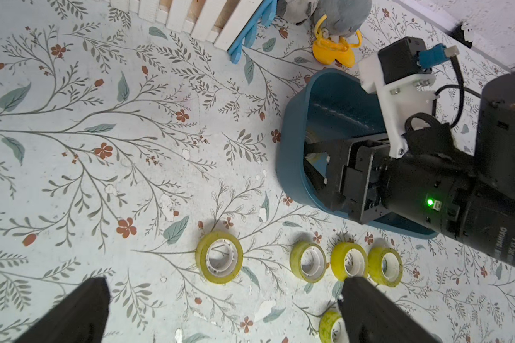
Jaw opening for the yellow roll at column 220, row 274? Roughly is fine. Tell me briefly. I'd say 2 inches.
How far apart, point to point, are the yellow roll at column 220, row 274 and the small pale plush toy at column 295, row 7? Roughly is fine. Tell me briefly. About 13 inches, straight-line.
So how far away from us is the yellow roll at column 220, row 274 in this picture? Roughly is fine. Tell me briefly. 11 inches from the camera.
